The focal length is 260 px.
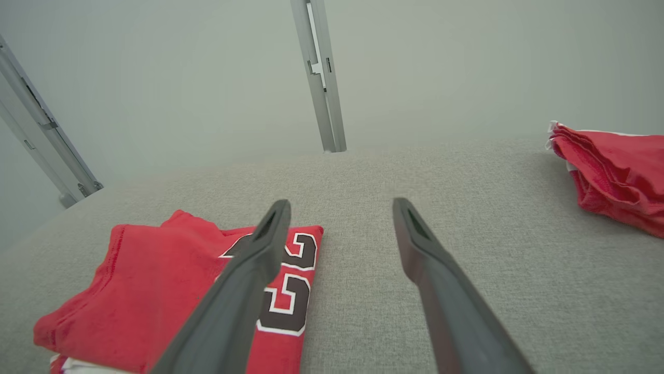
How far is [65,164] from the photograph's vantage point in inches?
39.06

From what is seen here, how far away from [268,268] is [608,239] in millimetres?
289

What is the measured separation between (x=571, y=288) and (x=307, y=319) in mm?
199

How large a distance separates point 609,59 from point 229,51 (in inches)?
37.84

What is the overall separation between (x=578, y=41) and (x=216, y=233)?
0.850 m

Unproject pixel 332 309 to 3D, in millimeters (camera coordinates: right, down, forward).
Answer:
(1, 99, 204)

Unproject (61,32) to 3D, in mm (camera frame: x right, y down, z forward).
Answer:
(-841, -474, 742)

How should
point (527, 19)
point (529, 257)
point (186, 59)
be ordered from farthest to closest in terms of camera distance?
point (186, 59), point (527, 19), point (529, 257)

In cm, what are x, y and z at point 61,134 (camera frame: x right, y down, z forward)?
(-105.5, -19.7, 95.3)

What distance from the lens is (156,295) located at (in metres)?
0.203

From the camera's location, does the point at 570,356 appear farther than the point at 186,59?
No

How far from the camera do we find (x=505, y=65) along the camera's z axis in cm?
61.5

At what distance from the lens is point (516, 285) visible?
0.192 meters

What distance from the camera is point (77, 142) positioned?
0.960 m

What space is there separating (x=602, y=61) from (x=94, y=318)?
39.64 inches

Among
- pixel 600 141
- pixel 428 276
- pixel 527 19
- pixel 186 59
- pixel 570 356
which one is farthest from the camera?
pixel 186 59

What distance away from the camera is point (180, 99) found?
80.5cm

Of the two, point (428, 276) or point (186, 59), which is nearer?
point (428, 276)

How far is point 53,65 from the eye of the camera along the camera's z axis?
80.7 centimetres

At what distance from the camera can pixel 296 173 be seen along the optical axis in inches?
16.18

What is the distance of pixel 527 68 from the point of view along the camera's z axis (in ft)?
2.005

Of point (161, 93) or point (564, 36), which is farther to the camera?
point (161, 93)

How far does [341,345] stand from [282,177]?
0.892 feet
